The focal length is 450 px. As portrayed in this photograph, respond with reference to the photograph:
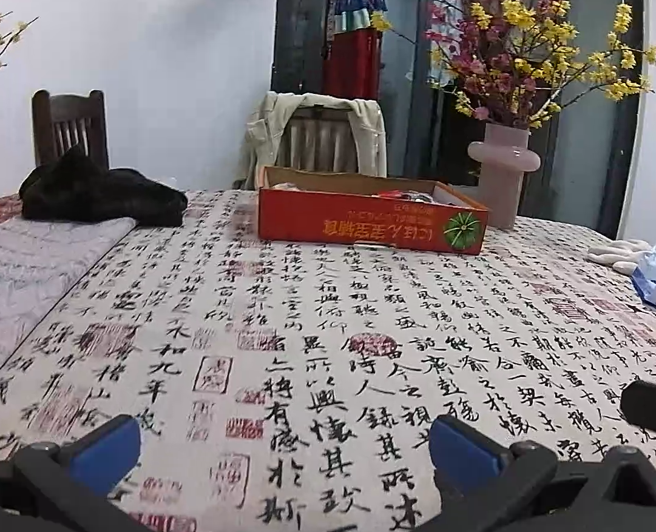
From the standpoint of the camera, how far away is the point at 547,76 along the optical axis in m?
0.729

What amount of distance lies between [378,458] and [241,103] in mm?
2000

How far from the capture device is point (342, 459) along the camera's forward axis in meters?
0.231

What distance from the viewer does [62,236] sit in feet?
1.672

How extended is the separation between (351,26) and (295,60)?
0.577 meters

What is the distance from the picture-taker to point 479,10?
62.6 cm

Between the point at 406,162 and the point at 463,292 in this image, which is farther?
the point at 406,162

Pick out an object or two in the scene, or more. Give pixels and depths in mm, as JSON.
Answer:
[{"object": "red cardboard box", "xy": [372, 223], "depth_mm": 598}]

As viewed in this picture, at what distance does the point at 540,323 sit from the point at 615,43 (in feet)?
2.699

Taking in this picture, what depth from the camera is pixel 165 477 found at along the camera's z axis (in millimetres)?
200

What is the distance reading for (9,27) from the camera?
727 mm

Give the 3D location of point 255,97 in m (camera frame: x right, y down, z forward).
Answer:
(-0.323, -0.795, 2.012)

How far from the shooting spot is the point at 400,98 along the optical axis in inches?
93.01

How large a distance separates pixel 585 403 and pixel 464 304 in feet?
0.589

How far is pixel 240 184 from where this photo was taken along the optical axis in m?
1.639

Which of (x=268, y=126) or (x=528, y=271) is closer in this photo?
(x=528, y=271)

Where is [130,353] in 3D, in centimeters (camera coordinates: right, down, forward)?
(-14.2, 6.2, 30.2)

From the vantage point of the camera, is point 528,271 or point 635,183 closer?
point 528,271
